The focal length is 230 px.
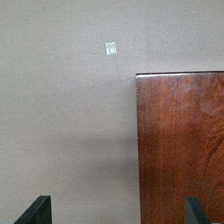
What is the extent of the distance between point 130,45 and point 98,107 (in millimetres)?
182

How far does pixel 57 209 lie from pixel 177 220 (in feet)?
1.232

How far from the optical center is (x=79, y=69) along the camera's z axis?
0.602 m

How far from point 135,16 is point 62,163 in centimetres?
43.3

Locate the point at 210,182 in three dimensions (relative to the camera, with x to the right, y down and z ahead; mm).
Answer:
(181, 129, 398)

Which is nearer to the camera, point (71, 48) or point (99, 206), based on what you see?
point (71, 48)

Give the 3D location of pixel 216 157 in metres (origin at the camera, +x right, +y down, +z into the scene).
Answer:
(0.189, 0.082, 0.392)

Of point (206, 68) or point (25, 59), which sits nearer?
point (206, 68)

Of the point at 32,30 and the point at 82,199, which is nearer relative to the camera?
the point at 32,30

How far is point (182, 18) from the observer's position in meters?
0.564

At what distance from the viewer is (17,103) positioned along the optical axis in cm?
62.7

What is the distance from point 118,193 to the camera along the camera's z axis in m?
0.635

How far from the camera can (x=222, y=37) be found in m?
0.560

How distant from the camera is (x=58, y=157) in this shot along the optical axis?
636 mm

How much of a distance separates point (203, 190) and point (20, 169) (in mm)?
489

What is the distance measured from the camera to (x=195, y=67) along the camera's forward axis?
57.6 cm

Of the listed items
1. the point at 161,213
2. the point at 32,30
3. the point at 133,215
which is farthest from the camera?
the point at 133,215

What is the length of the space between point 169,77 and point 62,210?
1.630ft

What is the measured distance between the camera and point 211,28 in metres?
0.560

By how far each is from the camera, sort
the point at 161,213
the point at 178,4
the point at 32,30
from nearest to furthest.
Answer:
1. the point at 161,213
2. the point at 178,4
3. the point at 32,30

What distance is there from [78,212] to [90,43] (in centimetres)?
46.9

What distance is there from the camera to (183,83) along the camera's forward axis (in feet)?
1.247

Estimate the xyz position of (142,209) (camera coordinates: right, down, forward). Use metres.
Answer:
(0.058, 0.182, 0.415)
